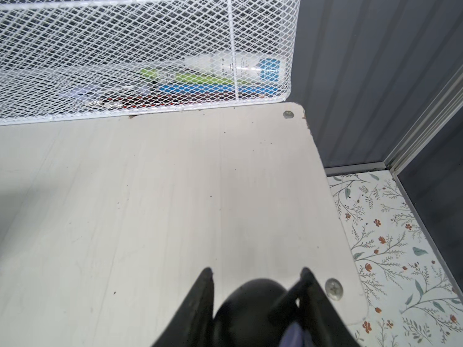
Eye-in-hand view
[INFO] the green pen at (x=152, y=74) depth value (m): 0.247
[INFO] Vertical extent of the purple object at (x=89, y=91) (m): 0.026
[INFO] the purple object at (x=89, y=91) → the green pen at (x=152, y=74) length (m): 0.066
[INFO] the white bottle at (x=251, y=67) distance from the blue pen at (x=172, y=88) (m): 0.096
